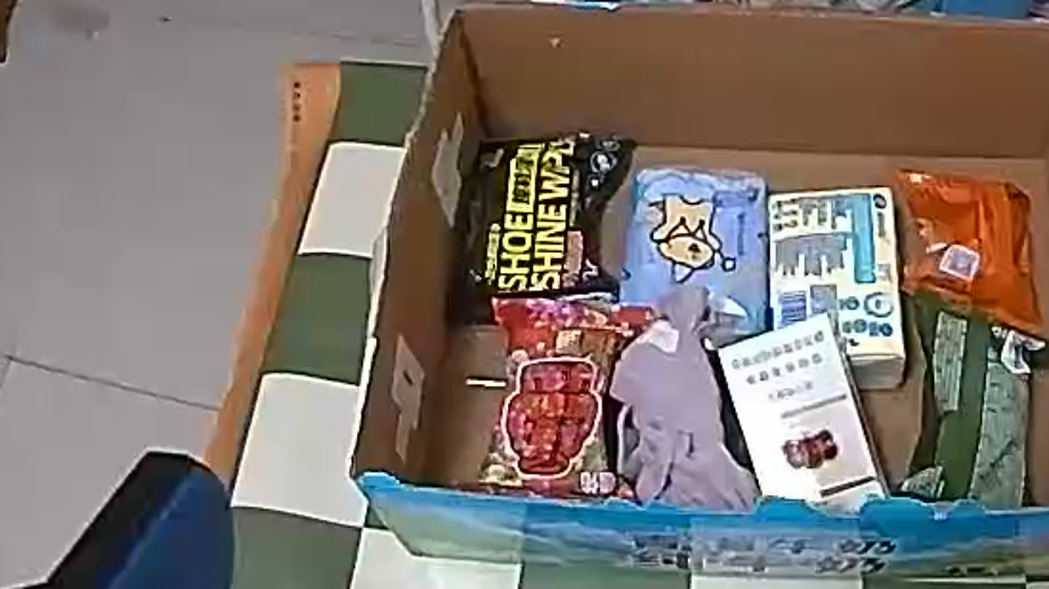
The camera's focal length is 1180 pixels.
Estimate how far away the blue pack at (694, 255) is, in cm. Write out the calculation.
True size ~ 7.1 cm
Endpoints: (623, 255), (765, 255)
Size in pixels = 765 - 623 = 142 px
Distance = focal length * true size / size in pixels = 1180 * 7.1 / 142 = 59.0 cm
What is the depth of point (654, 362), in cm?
53.0
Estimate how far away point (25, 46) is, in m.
1.665
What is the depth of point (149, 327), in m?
1.385
